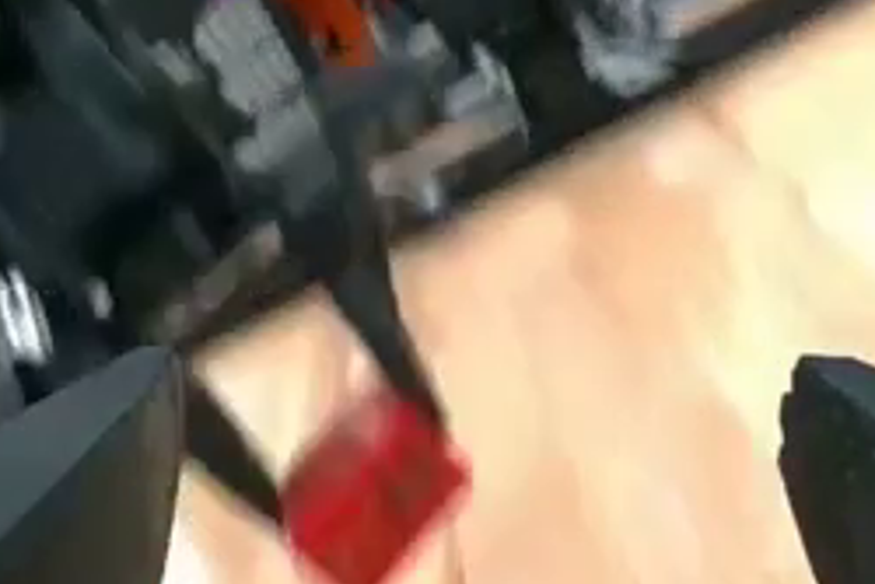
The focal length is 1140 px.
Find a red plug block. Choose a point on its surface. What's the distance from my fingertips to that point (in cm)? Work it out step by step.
Where the fingertips would meet: pixel (475, 392), depth ~ 10.9 cm
Red plug block: pixel (379, 477), depth ~ 28.9 cm
Ahead = object depth - fingertip depth = 28.9 - 10.9 = 18.0 cm
Right of the fingertips ~ -0.7 cm
Down from the fingertips ~ 5.3 cm
Straight-line distance = sqrt(ahead**2 + right**2 + down**2) = sqrt(18.0**2 + (-0.7)**2 + 5.3**2) = 18.8 cm
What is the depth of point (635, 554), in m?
0.369
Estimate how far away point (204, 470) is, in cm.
33.8
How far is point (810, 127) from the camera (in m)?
0.575
